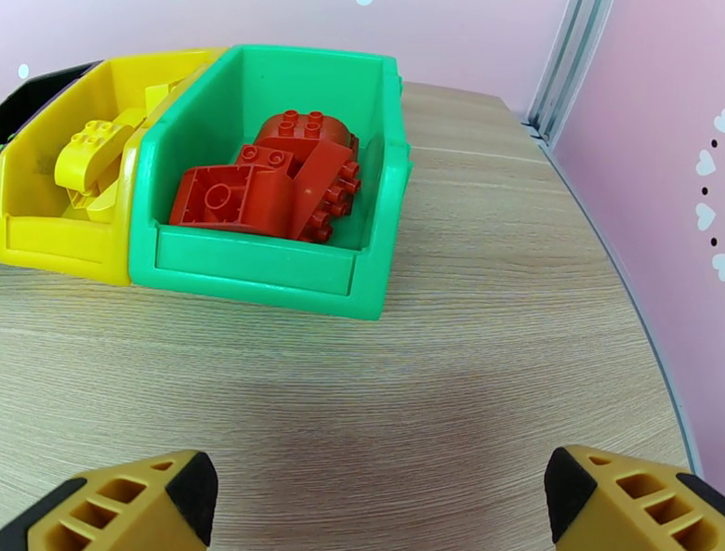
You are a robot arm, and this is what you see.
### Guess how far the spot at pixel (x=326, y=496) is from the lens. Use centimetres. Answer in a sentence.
Looking through the camera, the spot at pixel (x=326, y=496) is about 14.1 centimetres away.

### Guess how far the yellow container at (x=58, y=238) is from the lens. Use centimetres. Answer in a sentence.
Looking through the camera, the yellow container at (x=58, y=238) is about 14.9 centimetres away.

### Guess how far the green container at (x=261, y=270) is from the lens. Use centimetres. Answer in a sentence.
Looking through the camera, the green container at (x=261, y=270) is about 15.7 centimetres away.

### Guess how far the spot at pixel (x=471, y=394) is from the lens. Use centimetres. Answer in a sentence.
Looking through the camera, the spot at pixel (x=471, y=394) is about 17.9 centimetres away.

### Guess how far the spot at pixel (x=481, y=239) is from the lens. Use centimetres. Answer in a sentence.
Looking through the camera, the spot at pixel (x=481, y=239) is about 25.0 centimetres away.

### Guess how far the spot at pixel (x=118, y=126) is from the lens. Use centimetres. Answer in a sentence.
Looking through the camera, the spot at pixel (x=118, y=126) is about 20.5 centimetres away.

